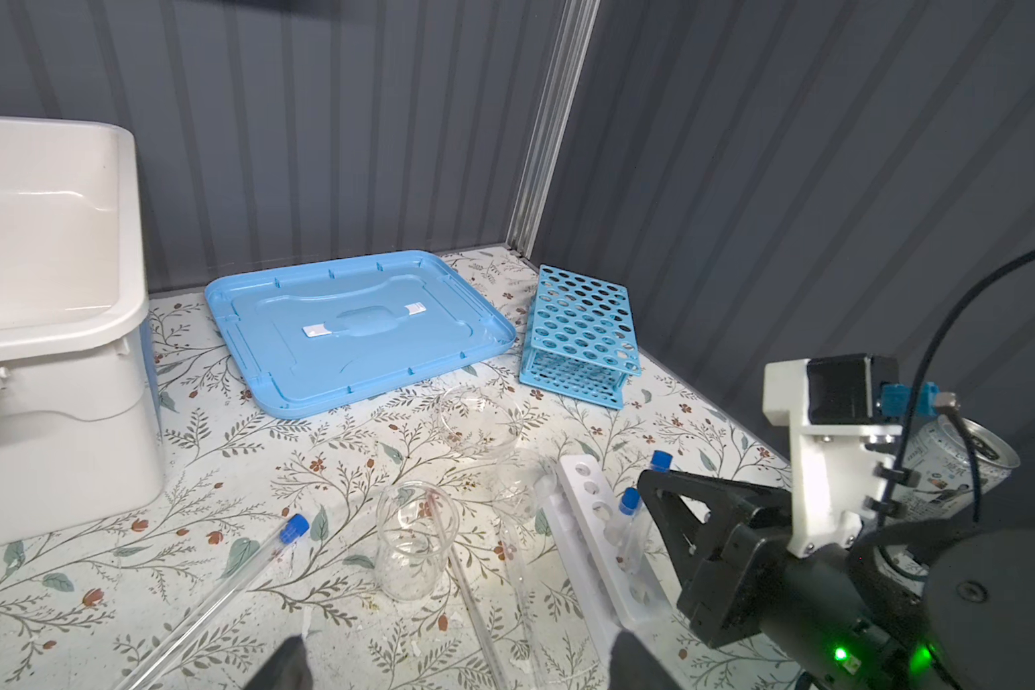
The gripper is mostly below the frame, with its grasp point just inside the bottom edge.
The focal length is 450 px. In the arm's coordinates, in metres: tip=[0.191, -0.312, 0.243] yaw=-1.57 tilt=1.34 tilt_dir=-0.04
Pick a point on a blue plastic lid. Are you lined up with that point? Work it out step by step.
Blue plastic lid: at (298, 524)
Going straight down, the gripper lands: below the image
Gap right in the image ≈ -0.086 m
Gap up in the image ≈ 0.175 m
Image right, in the arm's axes = (cos(yaw), sin(yaw)) = (cos(-1.57), sin(-1.57)) = (0.001, -1.000)
Image up, in the arm's axes = (-sin(yaw), cos(yaw)) = (1.000, 0.001)
Move = gap right · image right + gap up · image up = -0.086 · (0.001, -1.000) + 0.175 · (1.000, 0.001) = (0.175, 0.086) m
Target = tip + move = (0.191, -0.312) + (0.175, 0.086) = (0.366, -0.226) m
Length of the move = √(0.175² + 0.086²) = 0.195 m
Lined up (within 0.02 m)? 0.195 ≥ 0.02, so no
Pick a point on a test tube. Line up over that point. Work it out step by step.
Test tube: at (159, 660)
Going straight down, the gripper lands: below the image
Gap right in the image ≈ -0.147 m
Gap up in the image ≈ 0.082 m
Image right, in the arm's axes = (cos(yaw), sin(yaw)) = (cos(-1.57), sin(-1.57)) = (0.001, -1.000)
Image up, in the arm's axes = (-sin(yaw), cos(yaw)) = (1.000, 0.001)
Move = gap right · image right + gap up · image up = -0.147 · (0.001, -1.000) + 0.082 · (1.000, 0.001) = (0.082, 0.147) m
Target = tip + move = (0.191, -0.312) + (0.082, 0.147) = (0.273, -0.165) m
Length of the move = √(0.082² + 0.147²) = 0.168 m
Lined up already (within 0.02 m)? 0.168 ≥ 0.02, so no
